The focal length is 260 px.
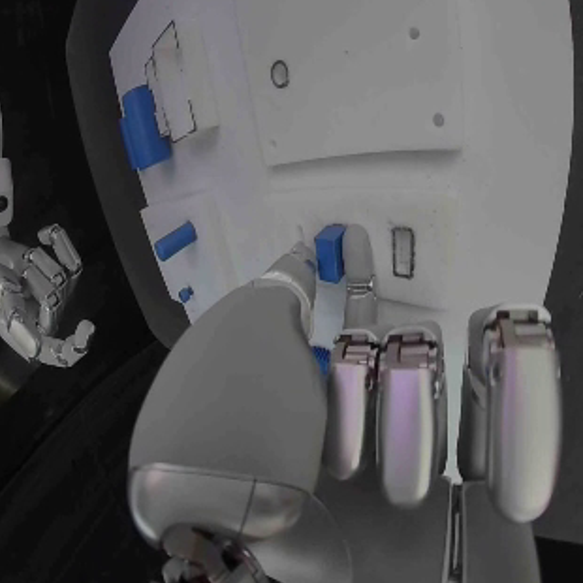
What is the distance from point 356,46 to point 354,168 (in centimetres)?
5.1

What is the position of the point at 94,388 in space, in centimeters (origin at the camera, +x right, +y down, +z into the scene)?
(-76.1, 28.8, 79.2)

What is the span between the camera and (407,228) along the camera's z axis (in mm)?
118

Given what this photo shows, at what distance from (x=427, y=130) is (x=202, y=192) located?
0.187 meters

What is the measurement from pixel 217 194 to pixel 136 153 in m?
0.093

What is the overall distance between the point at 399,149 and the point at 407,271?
5.2 cm

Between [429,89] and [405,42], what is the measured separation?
0.020 m

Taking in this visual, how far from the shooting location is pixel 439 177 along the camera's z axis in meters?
0.104

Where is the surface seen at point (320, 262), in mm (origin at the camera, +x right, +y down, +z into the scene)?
(15, -13, 135)

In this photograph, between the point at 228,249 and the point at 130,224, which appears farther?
the point at 130,224

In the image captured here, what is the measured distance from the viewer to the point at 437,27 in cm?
7.1

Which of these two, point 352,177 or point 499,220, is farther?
point 352,177

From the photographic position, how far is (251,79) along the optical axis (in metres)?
0.133

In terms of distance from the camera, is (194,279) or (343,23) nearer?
(343,23)

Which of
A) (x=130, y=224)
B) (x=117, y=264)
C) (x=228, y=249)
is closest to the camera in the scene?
(x=228, y=249)

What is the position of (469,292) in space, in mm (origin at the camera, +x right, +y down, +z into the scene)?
(96, 0, 116)

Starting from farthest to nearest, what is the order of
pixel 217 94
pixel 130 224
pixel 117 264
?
pixel 117 264 > pixel 130 224 > pixel 217 94

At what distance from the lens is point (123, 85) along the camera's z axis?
229 mm

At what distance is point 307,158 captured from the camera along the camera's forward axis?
0.135 meters

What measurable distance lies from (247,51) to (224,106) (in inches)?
1.69

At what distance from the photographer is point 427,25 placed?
0.073 metres

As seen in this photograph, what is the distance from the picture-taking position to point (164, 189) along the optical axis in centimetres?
25.8

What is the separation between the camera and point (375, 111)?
0.335 ft
